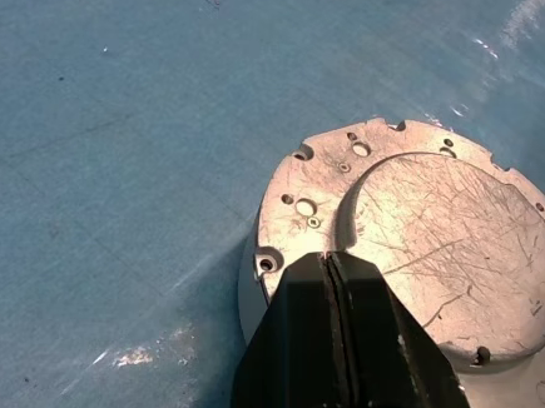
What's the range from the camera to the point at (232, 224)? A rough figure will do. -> I'd estimate 16 cm.
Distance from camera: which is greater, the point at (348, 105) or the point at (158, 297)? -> Looks like the point at (348, 105).
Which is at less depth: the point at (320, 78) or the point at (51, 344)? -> The point at (51, 344) is closest.
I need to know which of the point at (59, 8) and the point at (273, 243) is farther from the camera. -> It would be the point at (59, 8).
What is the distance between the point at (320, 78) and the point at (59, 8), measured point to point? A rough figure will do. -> Looks like 11 cm.
